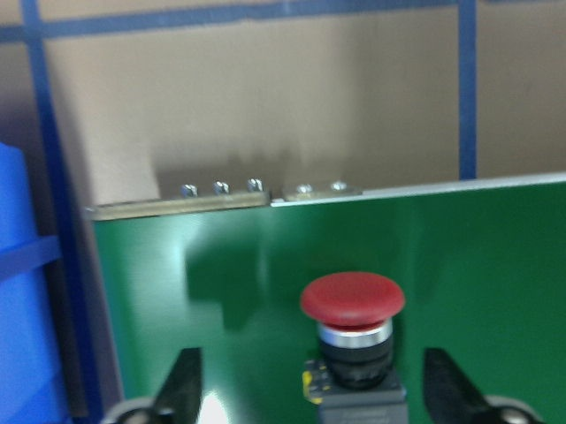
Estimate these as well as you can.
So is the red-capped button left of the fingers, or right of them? right
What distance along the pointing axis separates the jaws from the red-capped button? 2.3 centimeters
